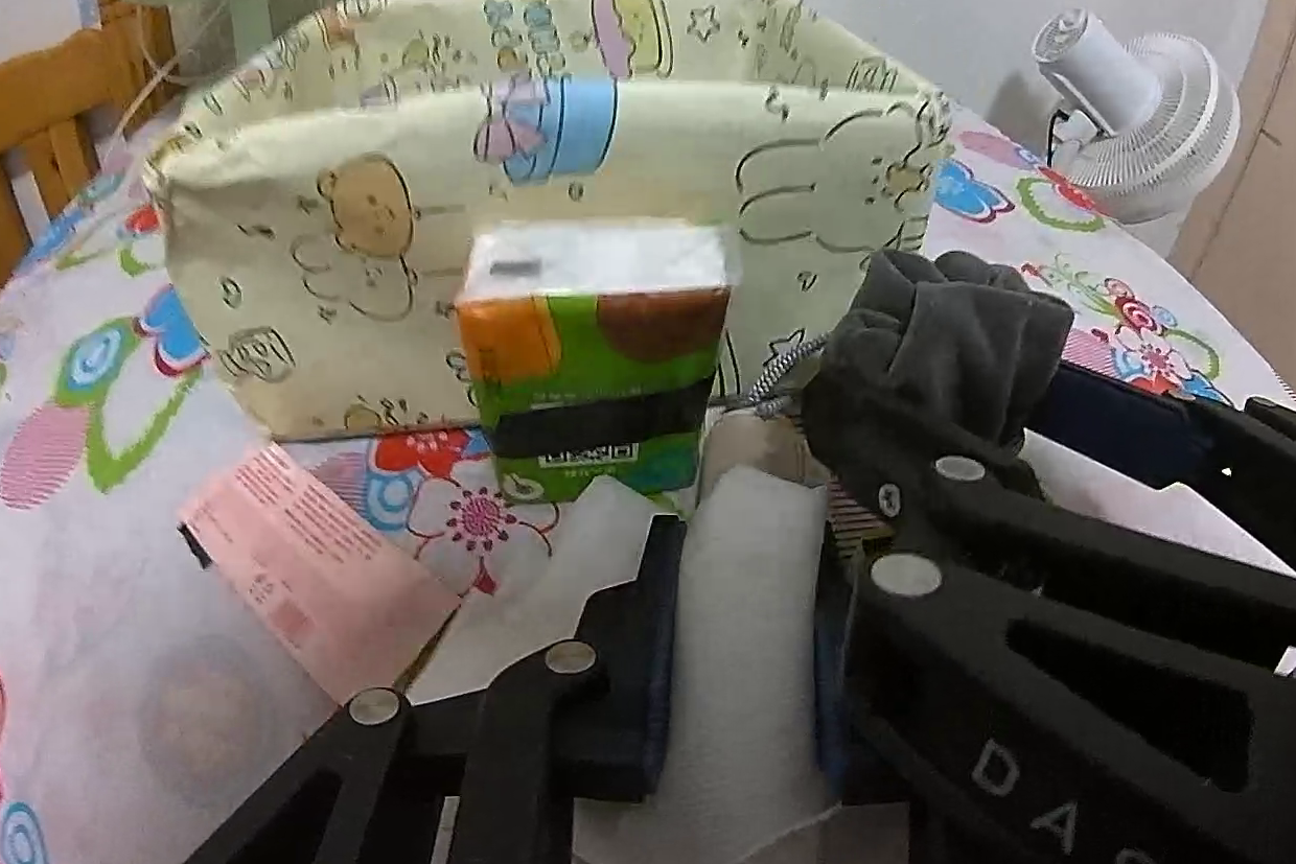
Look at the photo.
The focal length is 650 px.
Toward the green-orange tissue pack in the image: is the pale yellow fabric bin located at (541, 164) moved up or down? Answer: down
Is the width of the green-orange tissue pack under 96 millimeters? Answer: yes
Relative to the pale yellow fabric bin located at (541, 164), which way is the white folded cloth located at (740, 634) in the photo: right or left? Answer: right
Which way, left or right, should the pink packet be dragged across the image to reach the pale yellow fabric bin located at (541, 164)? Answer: right
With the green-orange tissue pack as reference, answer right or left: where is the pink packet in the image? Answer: left
